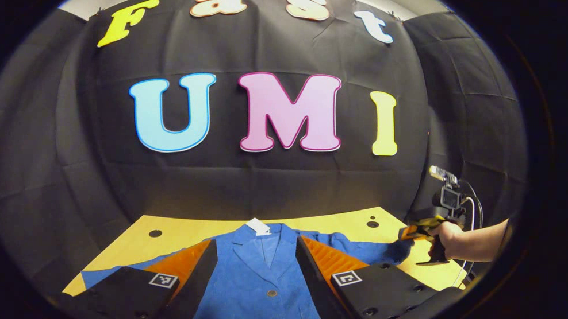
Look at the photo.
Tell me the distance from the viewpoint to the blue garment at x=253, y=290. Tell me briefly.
Roughly 32.0cm from the viewpoint.

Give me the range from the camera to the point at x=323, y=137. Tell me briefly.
Maybe 66.8cm.

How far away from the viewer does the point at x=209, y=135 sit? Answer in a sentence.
It's 60.0cm away.

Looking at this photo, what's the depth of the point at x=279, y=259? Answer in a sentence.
It's roughly 46.5cm from the lens.

